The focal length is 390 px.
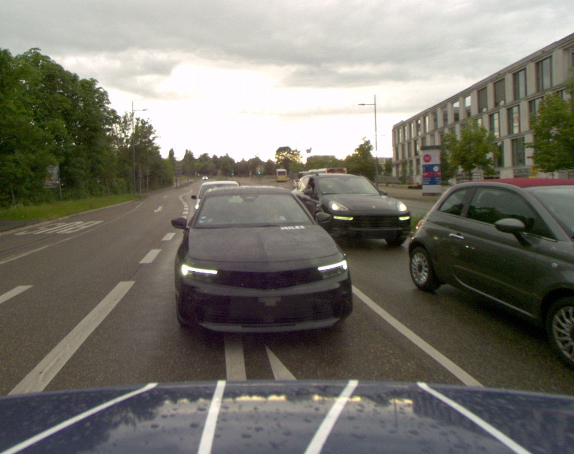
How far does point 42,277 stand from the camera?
6820mm

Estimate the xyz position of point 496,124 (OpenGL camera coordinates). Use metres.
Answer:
(27.01, 14.07, -56.42)

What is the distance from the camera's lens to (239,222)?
21.2 feet

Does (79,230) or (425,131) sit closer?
(79,230)

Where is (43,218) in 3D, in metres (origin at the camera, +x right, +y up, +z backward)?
(-11.25, 0.36, -16.36)

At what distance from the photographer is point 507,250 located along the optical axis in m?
4.01

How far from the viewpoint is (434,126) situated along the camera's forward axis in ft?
251

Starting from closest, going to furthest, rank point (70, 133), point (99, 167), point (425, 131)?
point (70, 133) → point (99, 167) → point (425, 131)

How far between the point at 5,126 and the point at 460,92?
64.0 metres

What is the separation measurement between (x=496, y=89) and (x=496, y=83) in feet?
2.52

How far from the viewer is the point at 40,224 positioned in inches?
596

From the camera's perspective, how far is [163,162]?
70.5m

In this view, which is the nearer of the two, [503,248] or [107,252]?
[503,248]

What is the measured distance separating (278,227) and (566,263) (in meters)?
3.08

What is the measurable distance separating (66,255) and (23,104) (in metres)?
25.2

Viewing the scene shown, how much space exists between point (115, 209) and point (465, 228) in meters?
23.2

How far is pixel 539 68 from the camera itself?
46908mm

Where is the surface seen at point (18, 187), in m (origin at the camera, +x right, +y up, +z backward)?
(-17.08, 2.40, -22.00)

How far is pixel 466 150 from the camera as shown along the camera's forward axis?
27335mm

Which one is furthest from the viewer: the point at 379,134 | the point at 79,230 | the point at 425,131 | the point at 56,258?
the point at 425,131

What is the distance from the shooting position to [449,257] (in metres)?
5.04

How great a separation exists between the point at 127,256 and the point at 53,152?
26.3 m

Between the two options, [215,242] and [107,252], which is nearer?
[215,242]
